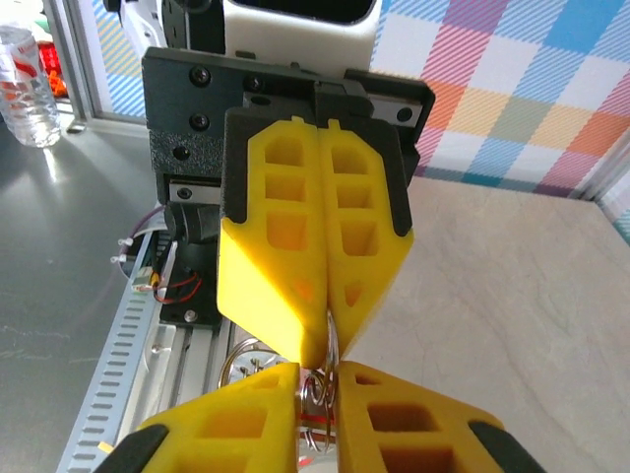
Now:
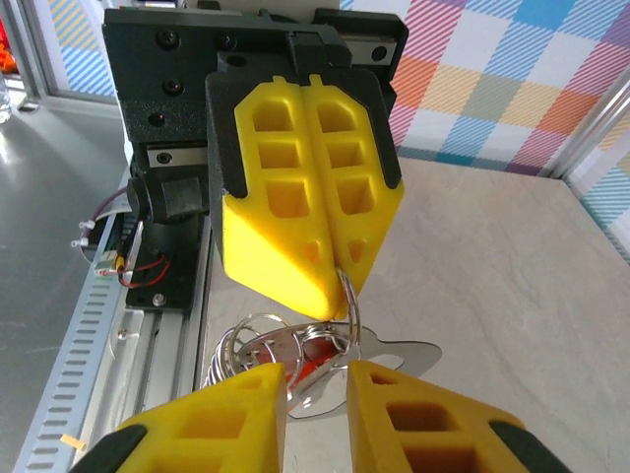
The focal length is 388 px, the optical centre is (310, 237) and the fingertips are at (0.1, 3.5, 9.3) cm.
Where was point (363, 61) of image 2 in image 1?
[388, 120]
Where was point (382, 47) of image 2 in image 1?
[408, 109]
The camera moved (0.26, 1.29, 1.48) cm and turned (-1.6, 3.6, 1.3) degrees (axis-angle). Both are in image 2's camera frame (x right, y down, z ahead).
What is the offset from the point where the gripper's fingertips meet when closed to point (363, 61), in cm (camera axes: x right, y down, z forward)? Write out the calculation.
Same point in image 1: (388, 120)
Lens distortion: small
Without the rotation = (388, 120) rotated by (1.6, -3.6, -1.3) degrees = (361, 108)
Shift in y = 108 - 61 = 47 px
Pixels from centre = 108 - 237 = -129 px
Depth = (focal length · move down - pixels from centre · move ahead) / shift = (388 · 1.29 - (-129) · 1.48) / 47 = (500.52 - (-190.92)) / 47 = 691.44 / 47 = 14.7 cm
Right of the camera = (x - centre x) · depth / focal length = (363 - 310) · 14.7 / 388 = 2.0 cm
Down from the camera = (y - centre y) · depth / focal length = (61 - 237) · 14.7 / 388 = -6.7 cm
Offset = (right, down, depth) - fingertips = (2.0, -6.7, 14.7) - (0.1, 3.5, 9.3) = (1.9, -10.2, 5.4) cm
Is that point where the fingertips would close? no
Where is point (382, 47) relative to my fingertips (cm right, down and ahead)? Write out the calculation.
Same point in image 1: (408, 109)
Lens distortion: small
Without the rotation = (408, 109) rotated by (1.6, -3.6, -1.3) degrees = (380, 97)
Shift in y = 97 - 47 = 50 px
Pixels from centre = 97 - 237 = -140 px
Depth = (focal length · move down - pixels from centre · move ahead) / shift = (388 · 1.29 - (-140) · 1.48) / 50 = (500.52 - (-207.2)) / 50 = 707.72 / 50 = 14.2 cm
Right of the camera = (x - centre x) · depth / focal length = (382 - 310) · 14.2 / 388 = 2.6 cm
Down from the camera = (y - centre y) · depth / focal length = (47 - 237) · 14.2 / 388 = -7.0 cm
Offset = (right, down, depth) - fingertips = (2.6, -7.0, 14.2) - (0.1, 3.5, 9.3) = (2.5, -10.5, 4.9) cm
Is that point where the fingertips would close? no
